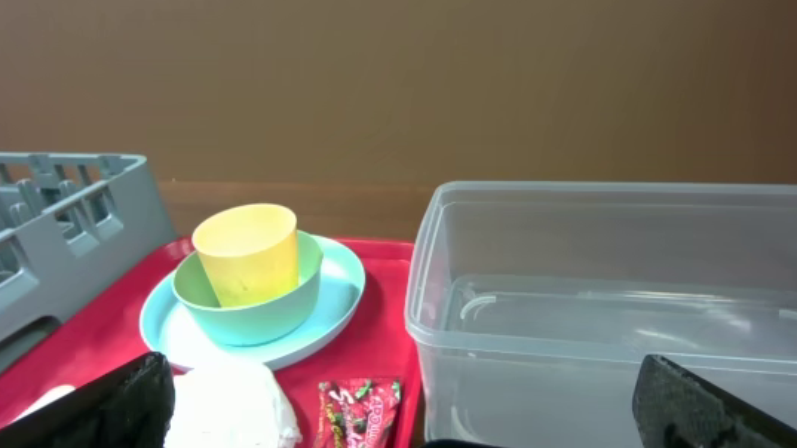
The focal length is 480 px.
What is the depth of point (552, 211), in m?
0.37
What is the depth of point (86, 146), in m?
0.72
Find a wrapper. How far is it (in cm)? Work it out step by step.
Position in the image: (361, 425)
Opposite edges: (319, 422), (394, 422)
Span in pixels = 394 - 319 = 75 px
Real span ≈ 4.6 cm
Distance from the camera = focal length × real span / span in pixels = 480 × 4.6 / 75 = 29.4 cm
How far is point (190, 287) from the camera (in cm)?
36.1
